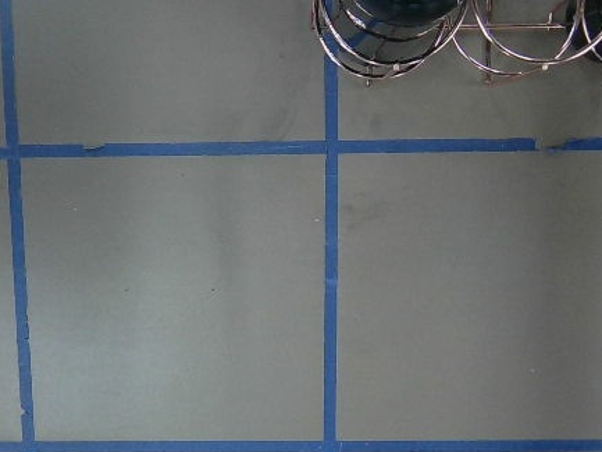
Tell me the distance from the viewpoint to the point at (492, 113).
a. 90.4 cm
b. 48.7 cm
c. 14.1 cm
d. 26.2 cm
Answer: b
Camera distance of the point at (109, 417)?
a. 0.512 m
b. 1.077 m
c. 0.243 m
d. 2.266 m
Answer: a
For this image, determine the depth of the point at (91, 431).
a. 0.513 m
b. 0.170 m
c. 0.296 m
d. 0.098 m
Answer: a
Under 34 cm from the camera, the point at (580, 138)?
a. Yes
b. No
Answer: b
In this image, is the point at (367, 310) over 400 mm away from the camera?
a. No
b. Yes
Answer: b
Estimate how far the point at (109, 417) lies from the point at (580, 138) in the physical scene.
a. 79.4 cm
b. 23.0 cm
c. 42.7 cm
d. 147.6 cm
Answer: c
